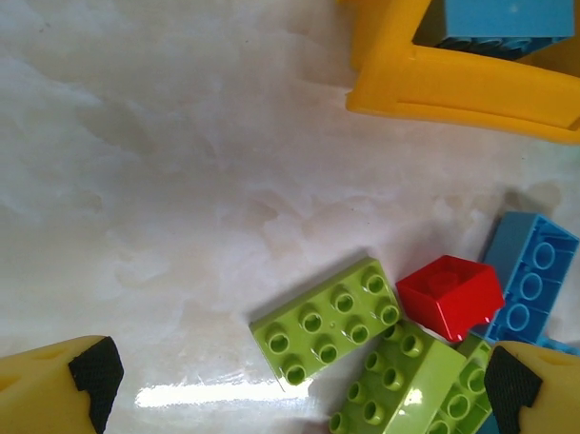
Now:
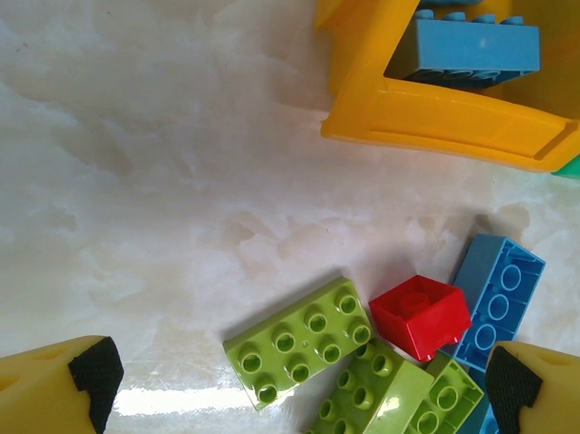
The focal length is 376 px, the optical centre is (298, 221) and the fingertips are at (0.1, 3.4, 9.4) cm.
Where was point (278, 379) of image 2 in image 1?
[306, 360]
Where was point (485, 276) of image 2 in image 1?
[517, 255]
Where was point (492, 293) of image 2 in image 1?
[525, 272]
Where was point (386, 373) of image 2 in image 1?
[416, 353]
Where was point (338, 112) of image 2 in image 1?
[364, 84]
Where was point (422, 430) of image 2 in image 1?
[452, 413]
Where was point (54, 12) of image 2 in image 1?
out of view
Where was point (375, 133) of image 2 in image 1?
[403, 105]
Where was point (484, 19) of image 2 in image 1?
out of view
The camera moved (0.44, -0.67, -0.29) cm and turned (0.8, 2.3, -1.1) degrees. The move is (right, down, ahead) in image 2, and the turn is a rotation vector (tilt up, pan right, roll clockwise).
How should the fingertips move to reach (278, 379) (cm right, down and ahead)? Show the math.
In image 1: (306, 360)
Lens distortion: small
Without the rotation = (306, 360) rotated by (-0.8, -2.3, 1.1) degrees = (288, 366)
Parallax in y = 366 − 379 = -13 px
Pixels from centre = 366 − 221 = 145 px
Depth = (focal length × move down − pixels from centre × move ahead) ÷ parallax = (376 × (-0.67) − 145 × (-0.29)) ÷ (-13) = (-251.92 − (-42.05)) ÷ (-13) = -209.87 ÷ (-13) = 16.1 cm
Right of the camera = (x − centre x) × depth ÷ focal length = (278 − 298) × 16.1 ÷ 376 = -0.9 cm
Down from the camera = (y − centre y) × depth ÷ focal length = (379 − 221) × 16.1 ÷ 376 = 6.8 cm
Offset = (right, down, depth) − fingertips = (-0.9, 6.8, 16.1) − (0.1, 3.4, 9.4) = (-1.0, 3.4, 6.7) cm
If I closed now, would that point be between the fingertips? no
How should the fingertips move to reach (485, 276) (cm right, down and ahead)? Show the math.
In image 1: (517, 255)
Lens distortion: small
Without the rotation = (517, 255) rotated by (-0.8, -2.3, 1.1) degrees = (497, 263)
Parallax in y = 263 − 276 = -13 px
Pixels from centre = 263 − 221 = 42 px
Depth = (focal length × move down − pixels from centre × move ahead) ÷ parallax = (376 × (-0.67) − 42 × (-0.29)) ÷ (-13) = (-251.92 − (-12.18)) ÷ (-13) = -239.74 ÷ (-13) = 18.4 cm
Right of the camera = (x − centre x) × depth ÷ focal length = (485 − 298) × 18.4 ÷ 376 = 9.2 cm
Down from the camera = (y − centre y) × depth ÷ focal length = (276 − 221) × 18.4 ÷ 376 = 2.7 cm
Offset = (right, down, depth) − fingertips = (9.2, 2.7, 18.4) − (0.1, 3.4, 9.4) = (9.1, -0.7, 9.0) cm
If I closed now, would that point be between the fingertips? no
